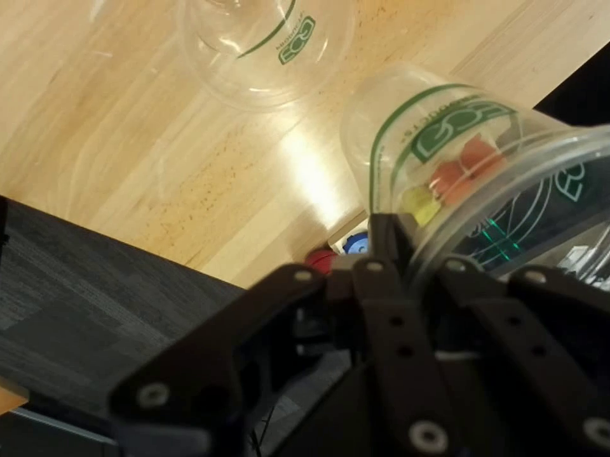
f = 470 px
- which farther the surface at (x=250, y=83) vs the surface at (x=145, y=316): The surface at (x=145, y=316)
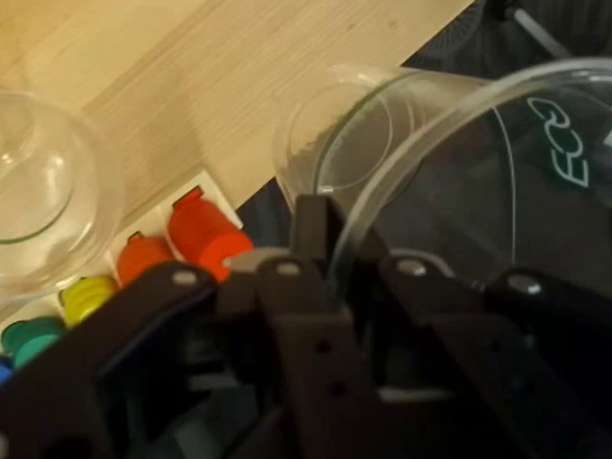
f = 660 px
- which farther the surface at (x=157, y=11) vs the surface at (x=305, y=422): The surface at (x=157, y=11)
